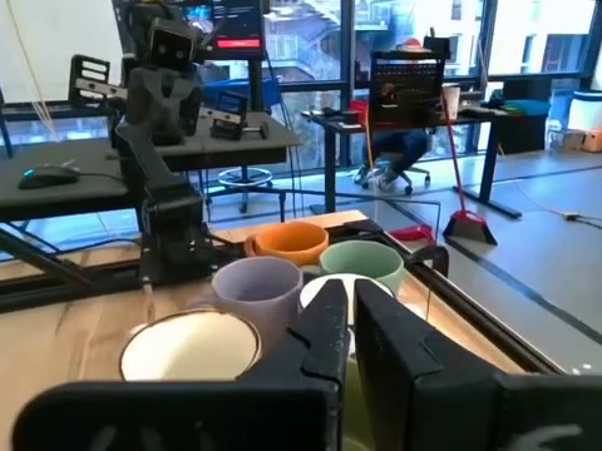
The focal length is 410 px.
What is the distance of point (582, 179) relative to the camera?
3668mm

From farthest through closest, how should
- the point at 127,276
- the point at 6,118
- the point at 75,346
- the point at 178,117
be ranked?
the point at 6,118 > the point at 127,276 > the point at 75,346 > the point at 178,117

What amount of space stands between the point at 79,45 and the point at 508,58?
12.373 feet

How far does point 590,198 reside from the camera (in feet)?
10.636

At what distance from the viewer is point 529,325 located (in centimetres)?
186.3

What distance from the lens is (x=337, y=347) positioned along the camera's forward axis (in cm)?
6.7

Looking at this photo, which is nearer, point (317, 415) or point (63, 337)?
point (317, 415)

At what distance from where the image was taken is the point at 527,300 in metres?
2.042

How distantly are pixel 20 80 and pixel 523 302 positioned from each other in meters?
3.237

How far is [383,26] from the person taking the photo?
3455 mm

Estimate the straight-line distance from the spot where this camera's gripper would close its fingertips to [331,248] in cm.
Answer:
34.7

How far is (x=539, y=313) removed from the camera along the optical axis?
1940 mm

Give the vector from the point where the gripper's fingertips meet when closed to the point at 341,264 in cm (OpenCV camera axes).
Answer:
(3.3, 2.6, 35.3)

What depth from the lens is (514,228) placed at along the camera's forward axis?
2.827 metres

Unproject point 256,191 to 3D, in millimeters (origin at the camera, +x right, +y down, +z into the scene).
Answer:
(-359, -281, 3317)

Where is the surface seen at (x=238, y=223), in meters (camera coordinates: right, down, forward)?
(-0.446, -0.014, 2.949)

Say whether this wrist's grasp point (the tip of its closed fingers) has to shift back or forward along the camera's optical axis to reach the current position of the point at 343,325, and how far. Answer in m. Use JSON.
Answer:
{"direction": "back", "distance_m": 0.033}

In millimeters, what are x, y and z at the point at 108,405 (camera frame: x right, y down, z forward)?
(-17, 15, 35)

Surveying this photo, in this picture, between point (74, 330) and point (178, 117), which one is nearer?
point (178, 117)

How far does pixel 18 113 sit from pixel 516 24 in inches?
168.41

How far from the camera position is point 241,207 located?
320.8 centimetres

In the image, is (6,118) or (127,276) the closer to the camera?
(127,276)

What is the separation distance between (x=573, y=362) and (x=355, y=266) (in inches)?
65.14

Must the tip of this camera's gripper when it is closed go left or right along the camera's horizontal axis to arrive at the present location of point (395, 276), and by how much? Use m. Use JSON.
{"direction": "right", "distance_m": 0.080}

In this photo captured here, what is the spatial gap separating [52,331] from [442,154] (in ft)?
12.955

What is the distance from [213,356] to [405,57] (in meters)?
2.220

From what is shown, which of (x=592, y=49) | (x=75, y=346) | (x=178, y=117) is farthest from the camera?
(x=592, y=49)
